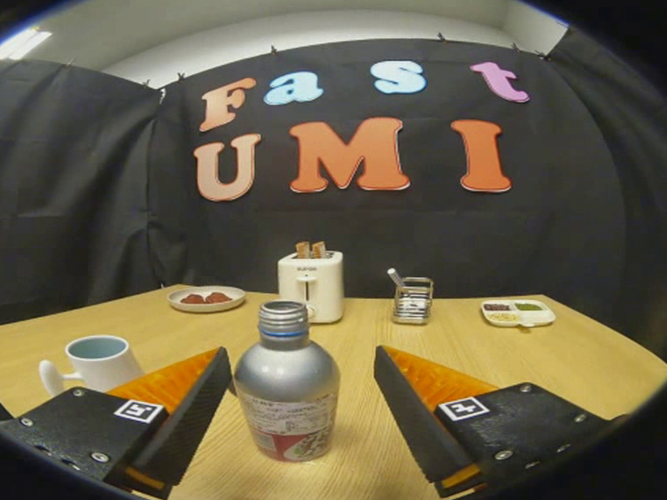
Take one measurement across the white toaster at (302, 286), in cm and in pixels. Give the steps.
True size: about 12.5 cm
Edges: (279, 286), (343, 286)
Apparent size = 343 - 279 = 64 px
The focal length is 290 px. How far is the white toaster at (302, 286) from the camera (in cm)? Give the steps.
Distance = focal length * true size / apparent size = 290 * 12.5 / 64 = 56.6 cm
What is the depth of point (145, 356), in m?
0.370
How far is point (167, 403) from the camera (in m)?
0.086
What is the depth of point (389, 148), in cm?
74.0
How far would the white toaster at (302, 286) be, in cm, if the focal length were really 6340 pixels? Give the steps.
Distance = focal length * true size / apparent size = 6340 * 12.5 / 64 = 1238.3 cm
